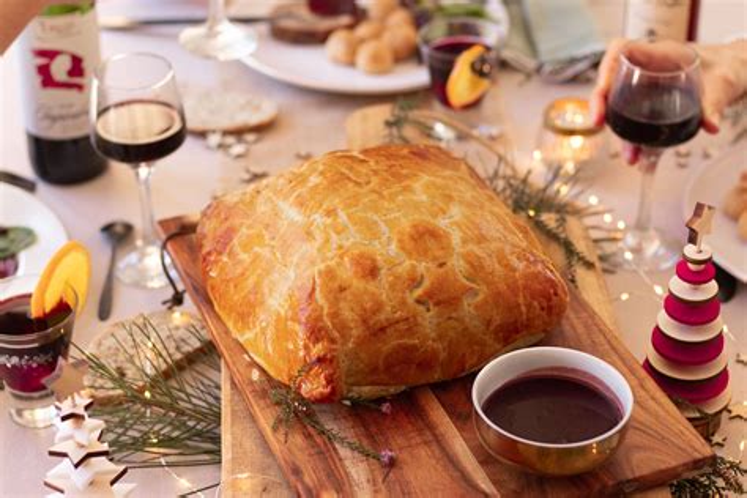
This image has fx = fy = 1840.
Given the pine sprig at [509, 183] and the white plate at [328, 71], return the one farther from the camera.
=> The white plate.
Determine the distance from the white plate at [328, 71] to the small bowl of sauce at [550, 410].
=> Best guess: 64.7 cm.
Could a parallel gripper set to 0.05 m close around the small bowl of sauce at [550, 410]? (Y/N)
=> N
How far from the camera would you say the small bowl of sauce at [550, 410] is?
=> Approximately 122.4 cm.
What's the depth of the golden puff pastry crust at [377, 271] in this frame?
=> 128.1 cm, roughly.
